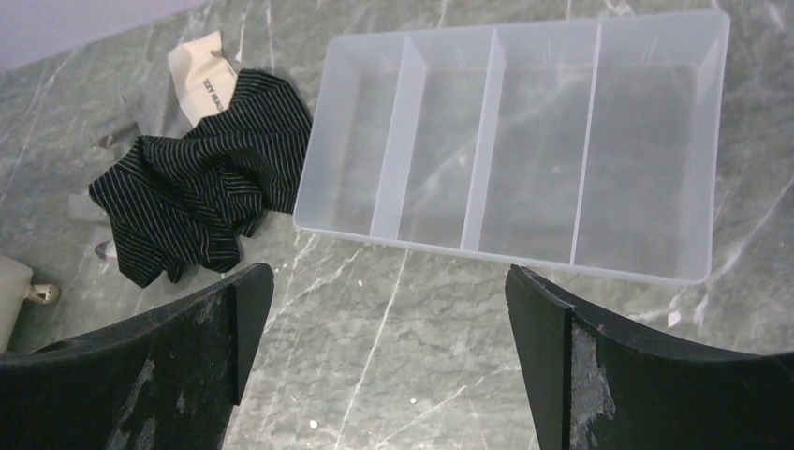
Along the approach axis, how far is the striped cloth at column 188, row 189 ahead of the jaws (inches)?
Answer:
8.0 in
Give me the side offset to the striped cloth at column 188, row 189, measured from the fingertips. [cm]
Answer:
21.2 cm to the left
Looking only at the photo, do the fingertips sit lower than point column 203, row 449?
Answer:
no
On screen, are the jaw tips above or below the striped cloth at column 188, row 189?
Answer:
below
